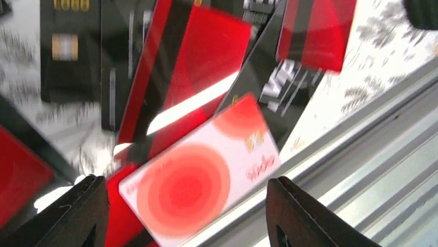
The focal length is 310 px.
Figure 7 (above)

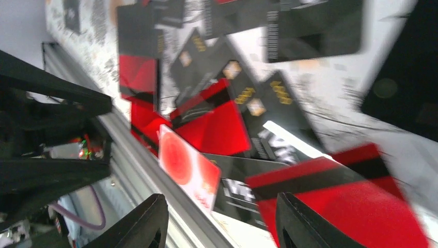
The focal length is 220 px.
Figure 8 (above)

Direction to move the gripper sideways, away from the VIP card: left.
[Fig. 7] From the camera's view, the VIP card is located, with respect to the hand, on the left.
